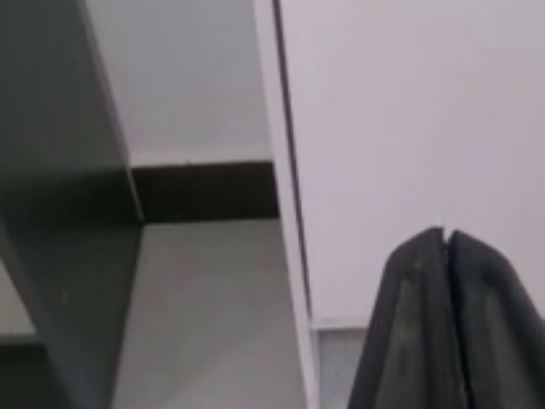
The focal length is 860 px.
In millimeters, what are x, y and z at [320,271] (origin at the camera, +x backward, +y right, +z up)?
(-438, 26, -35)

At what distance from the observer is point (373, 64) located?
1.154 ft

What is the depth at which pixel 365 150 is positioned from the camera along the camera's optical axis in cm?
38.3

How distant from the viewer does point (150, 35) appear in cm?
59.7

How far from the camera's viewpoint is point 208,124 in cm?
64.3

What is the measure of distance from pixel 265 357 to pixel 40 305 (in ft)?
0.588

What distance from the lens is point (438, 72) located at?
353mm

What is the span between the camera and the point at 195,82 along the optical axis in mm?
620

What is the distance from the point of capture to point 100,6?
58.5cm

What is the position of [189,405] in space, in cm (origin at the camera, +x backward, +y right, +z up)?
(-56.8, -5.3, -13.4)

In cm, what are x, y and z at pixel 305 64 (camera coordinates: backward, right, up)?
(-35.3, 1.5, 5.5)

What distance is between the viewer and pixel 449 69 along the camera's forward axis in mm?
352

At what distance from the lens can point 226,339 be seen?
0.605m
